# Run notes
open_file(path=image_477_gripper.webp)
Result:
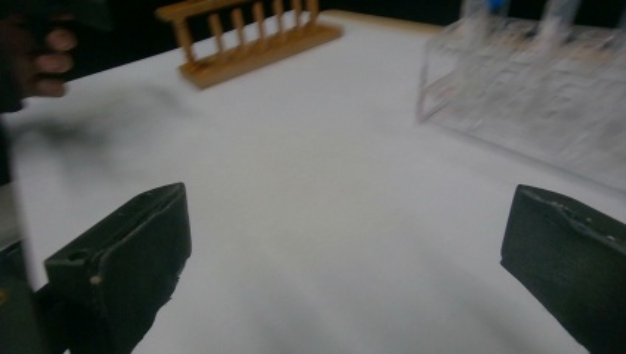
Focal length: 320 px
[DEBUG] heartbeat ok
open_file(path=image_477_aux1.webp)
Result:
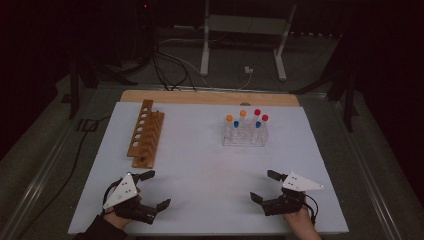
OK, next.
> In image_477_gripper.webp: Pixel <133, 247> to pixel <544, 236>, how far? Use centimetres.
9.1
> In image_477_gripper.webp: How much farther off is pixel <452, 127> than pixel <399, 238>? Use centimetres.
7.9
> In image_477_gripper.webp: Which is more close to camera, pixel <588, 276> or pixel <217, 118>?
pixel <588, 276>
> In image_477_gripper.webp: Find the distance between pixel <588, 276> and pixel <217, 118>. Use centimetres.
31.9
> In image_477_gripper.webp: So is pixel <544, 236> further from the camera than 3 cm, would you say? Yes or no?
Yes.
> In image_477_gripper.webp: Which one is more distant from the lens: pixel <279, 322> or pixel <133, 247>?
pixel <279, 322>
